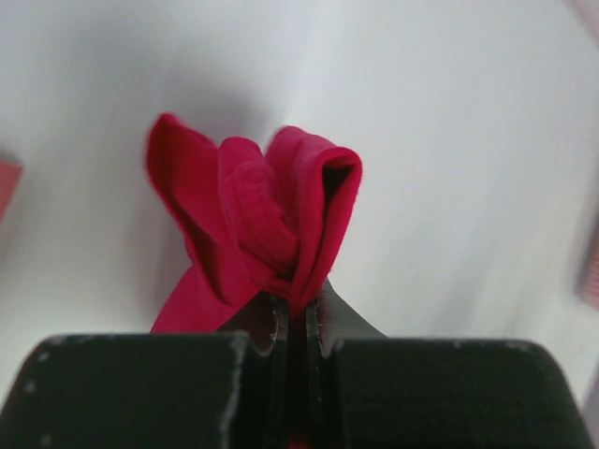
How far is the surface at 357,272 to the surface at 365,237, in m?
=> 0.039 m
What depth does the camera see the surface at 160,94 at, in m?
=> 0.280 m
need distance the surface at 143,326 to the surface at 160,94
In m, please.
=> 0.188 m
